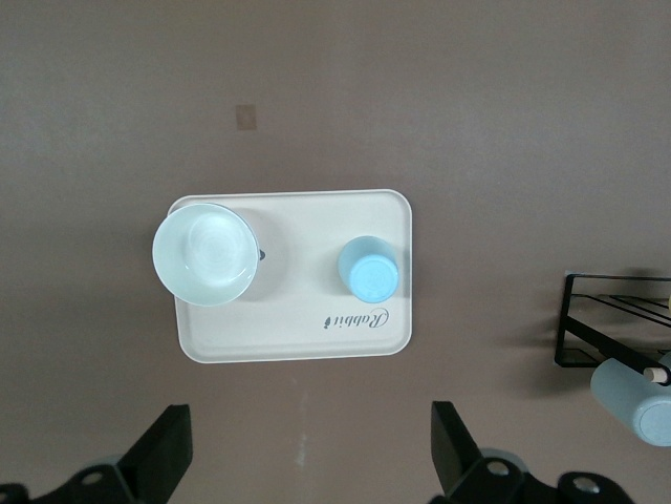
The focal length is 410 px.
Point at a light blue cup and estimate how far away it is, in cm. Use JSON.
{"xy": [367, 261], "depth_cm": 44.0}
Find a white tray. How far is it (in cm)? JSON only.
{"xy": [297, 312], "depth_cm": 53.6}
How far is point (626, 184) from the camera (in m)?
0.526
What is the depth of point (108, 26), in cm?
46.5
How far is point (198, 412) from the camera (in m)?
0.556
